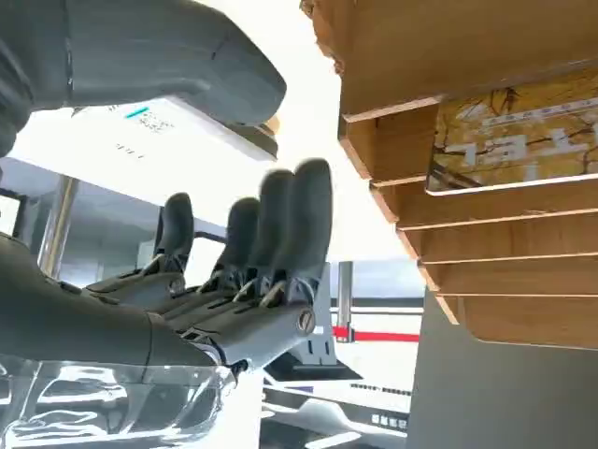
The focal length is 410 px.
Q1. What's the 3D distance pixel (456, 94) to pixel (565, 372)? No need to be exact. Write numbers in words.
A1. twenty-seven centimetres

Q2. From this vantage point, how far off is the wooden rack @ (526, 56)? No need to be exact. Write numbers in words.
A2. nine centimetres

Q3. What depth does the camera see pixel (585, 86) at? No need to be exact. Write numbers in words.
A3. eight centimetres

